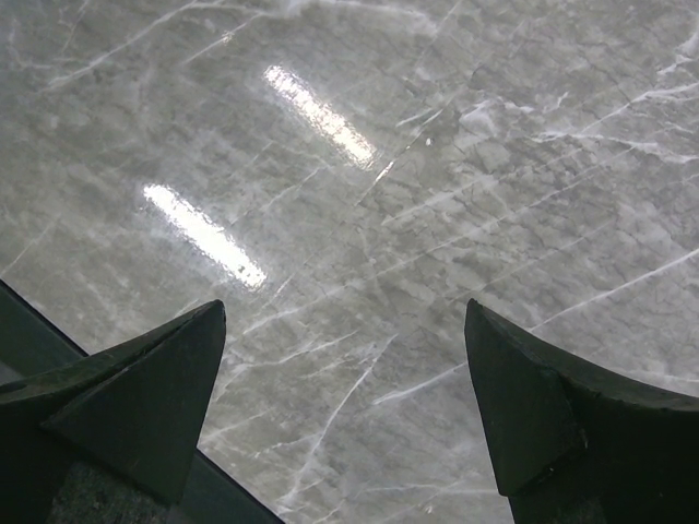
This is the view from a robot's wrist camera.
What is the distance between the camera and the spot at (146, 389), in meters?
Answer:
It's about 0.095 m away.
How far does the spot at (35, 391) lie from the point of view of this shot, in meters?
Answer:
Close to 0.073 m.
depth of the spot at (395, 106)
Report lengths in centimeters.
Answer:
That's 27.3 cm.
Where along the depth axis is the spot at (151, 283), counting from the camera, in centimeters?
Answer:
I'd estimate 28.1 cm.
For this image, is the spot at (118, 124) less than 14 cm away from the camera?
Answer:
No.
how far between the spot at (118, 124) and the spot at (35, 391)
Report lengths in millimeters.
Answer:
Around 250 mm, point to point.
